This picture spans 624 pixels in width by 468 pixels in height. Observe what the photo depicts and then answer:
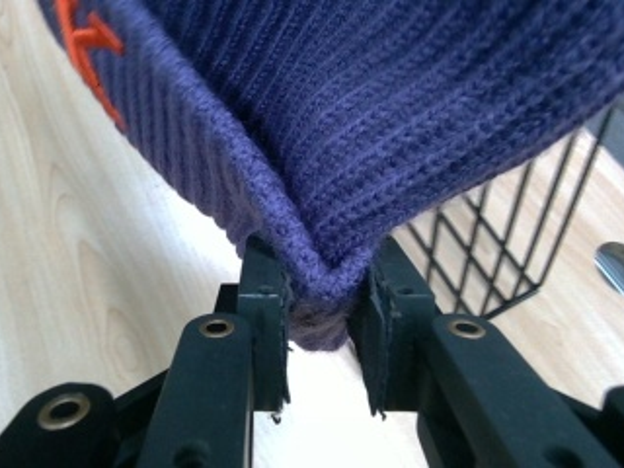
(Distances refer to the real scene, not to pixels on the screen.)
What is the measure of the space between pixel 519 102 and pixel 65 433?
0.077m

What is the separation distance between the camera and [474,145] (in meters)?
0.067

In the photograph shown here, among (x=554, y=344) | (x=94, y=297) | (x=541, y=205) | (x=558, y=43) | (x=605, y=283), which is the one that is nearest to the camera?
(x=558, y=43)

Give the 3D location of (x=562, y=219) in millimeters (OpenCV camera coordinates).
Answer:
(215, -13, 379)

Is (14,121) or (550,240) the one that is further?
(550,240)

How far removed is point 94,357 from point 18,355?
46 millimetres

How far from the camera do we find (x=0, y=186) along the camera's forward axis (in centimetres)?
29.6

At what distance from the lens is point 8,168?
11.92 inches

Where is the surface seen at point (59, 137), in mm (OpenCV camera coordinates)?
(-202, -77, 323)

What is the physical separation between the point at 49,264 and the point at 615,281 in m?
0.436

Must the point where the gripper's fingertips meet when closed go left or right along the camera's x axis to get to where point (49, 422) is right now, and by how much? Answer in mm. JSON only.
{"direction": "left", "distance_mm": 35}

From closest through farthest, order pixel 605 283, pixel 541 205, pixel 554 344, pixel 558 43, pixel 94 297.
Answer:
pixel 558 43, pixel 94 297, pixel 554 344, pixel 605 283, pixel 541 205

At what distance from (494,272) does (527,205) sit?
0.261 feet

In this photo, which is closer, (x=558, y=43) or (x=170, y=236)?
(x=558, y=43)

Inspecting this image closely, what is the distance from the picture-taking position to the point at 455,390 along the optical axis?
62 millimetres

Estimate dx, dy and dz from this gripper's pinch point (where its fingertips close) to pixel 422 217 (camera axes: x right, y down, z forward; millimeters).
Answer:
(88, -22, 239)

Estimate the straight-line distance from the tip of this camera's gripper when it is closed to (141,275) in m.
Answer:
0.213

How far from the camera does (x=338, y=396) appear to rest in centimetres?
27.7

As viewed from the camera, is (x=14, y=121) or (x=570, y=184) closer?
(x=14, y=121)

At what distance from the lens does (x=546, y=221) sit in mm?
375

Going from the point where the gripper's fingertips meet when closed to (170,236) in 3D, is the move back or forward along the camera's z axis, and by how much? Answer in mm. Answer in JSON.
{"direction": "forward", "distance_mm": 191}

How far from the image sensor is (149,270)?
0.290 meters

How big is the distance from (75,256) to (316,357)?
182mm

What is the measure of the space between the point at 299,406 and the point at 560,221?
0.274m

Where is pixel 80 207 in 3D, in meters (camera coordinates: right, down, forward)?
(-0.171, -0.020, 0.301)

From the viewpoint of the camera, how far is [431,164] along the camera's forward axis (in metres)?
0.070

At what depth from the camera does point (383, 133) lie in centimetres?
6.9
